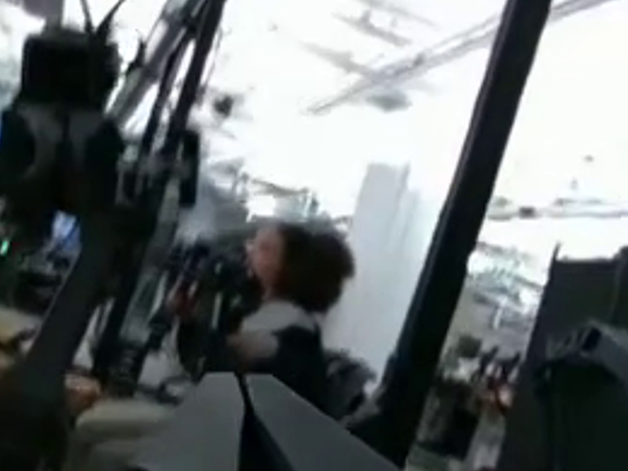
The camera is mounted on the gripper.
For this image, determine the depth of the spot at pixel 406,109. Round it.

5.5 m

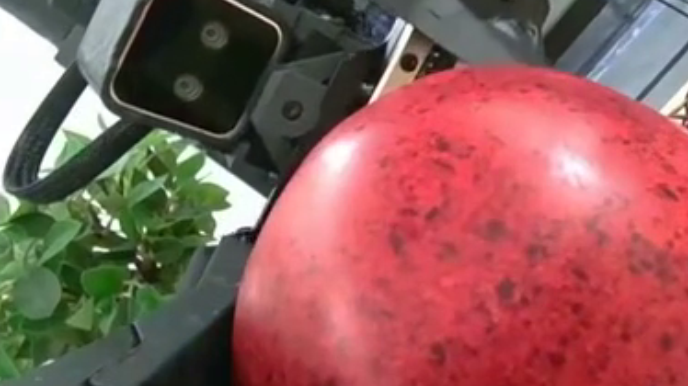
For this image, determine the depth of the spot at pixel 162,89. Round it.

0.2 m

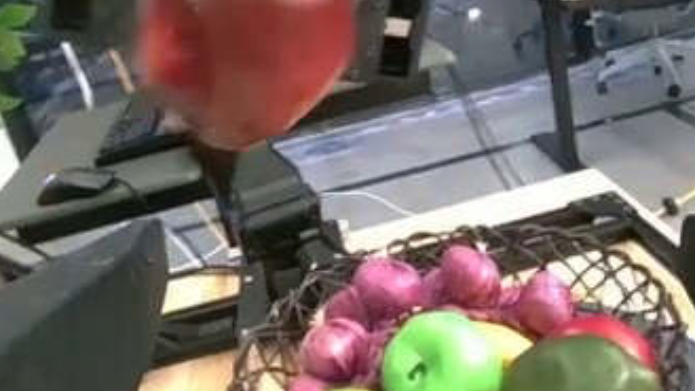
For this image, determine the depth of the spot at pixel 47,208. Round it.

1.0 m

